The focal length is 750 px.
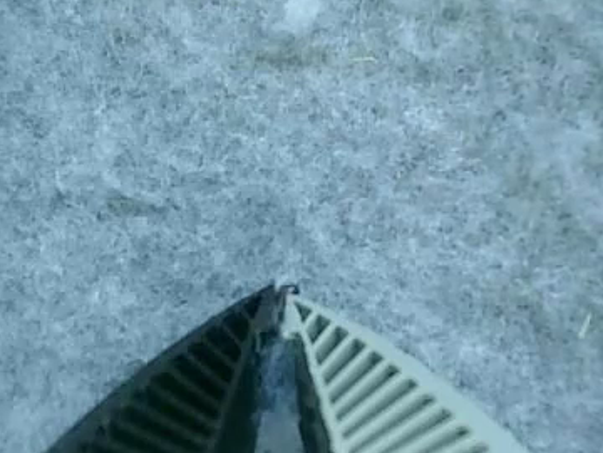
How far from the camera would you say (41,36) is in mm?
142

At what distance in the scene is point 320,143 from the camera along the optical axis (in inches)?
5.28

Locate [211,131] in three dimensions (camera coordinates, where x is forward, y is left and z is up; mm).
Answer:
(137, 16, 17)

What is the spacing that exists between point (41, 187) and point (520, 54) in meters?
0.090

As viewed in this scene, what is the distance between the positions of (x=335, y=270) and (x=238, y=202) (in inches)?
0.84

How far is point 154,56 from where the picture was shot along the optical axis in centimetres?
13.9

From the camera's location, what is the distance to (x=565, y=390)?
0.417ft

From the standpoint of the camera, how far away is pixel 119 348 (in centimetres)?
13.9

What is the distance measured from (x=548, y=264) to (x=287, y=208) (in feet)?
0.151

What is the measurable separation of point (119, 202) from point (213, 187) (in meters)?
0.018

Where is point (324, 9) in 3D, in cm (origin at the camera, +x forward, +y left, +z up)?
(13.4, -0.4, 3.9)

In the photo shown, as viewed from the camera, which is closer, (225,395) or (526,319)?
(225,395)

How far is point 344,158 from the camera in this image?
0.438 ft

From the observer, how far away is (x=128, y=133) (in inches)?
5.49

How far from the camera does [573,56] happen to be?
0.418 ft

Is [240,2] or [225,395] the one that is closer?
[225,395]

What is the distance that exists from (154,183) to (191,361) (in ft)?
0.135

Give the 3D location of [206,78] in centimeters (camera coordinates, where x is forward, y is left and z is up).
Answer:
(13.7, 1.7, 2.7)

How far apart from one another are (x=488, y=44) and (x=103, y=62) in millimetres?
70

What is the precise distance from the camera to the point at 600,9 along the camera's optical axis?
0.127 meters

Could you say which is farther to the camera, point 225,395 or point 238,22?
point 238,22
